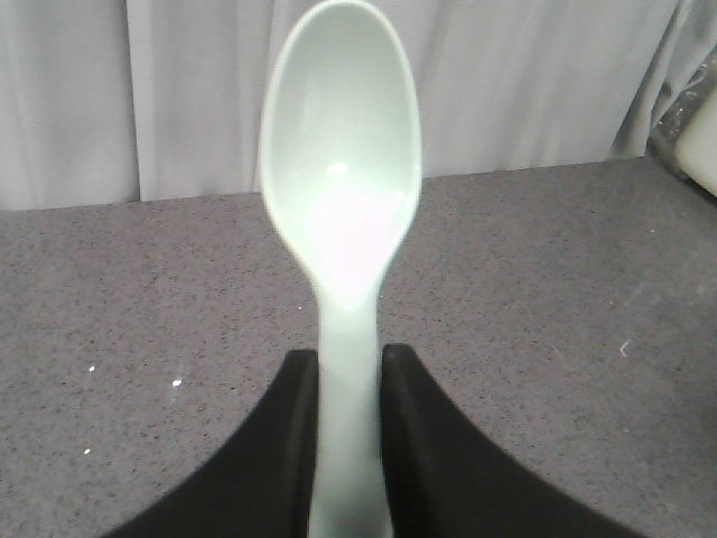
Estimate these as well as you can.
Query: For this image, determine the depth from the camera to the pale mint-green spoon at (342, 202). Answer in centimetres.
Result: Its depth is about 14.7 centimetres.
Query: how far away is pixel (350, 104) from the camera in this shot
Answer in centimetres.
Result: Around 14.5 centimetres.
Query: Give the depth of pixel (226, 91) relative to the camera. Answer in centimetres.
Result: I'd estimate 59.9 centimetres.
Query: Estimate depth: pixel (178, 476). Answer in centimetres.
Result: I'd estimate 42.2 centimetres.
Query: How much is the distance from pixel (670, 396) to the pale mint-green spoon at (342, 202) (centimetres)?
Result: They're about 54.2 centimetres apart.
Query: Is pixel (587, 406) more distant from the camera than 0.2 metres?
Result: Yep.
